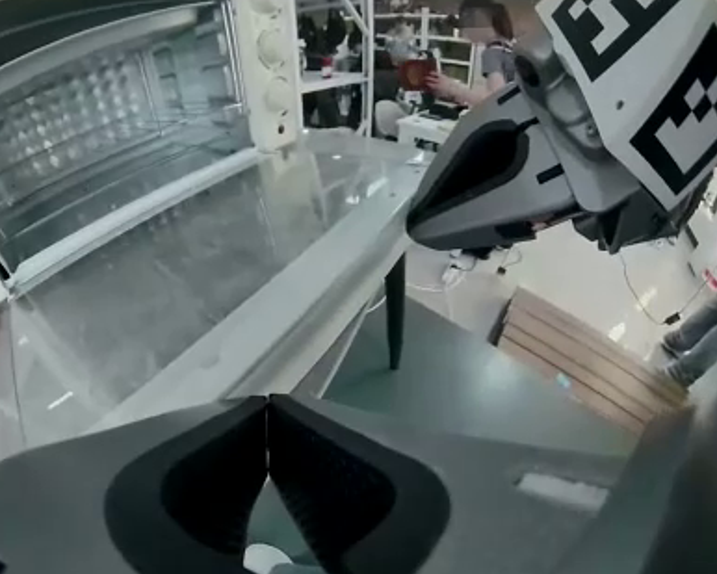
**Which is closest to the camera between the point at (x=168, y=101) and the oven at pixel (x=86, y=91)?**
oven at pixel (x=86, y=91)

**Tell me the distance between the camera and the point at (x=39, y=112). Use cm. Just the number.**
17.3

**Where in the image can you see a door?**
(x=177, y=277)

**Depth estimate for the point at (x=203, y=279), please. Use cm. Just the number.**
18.6

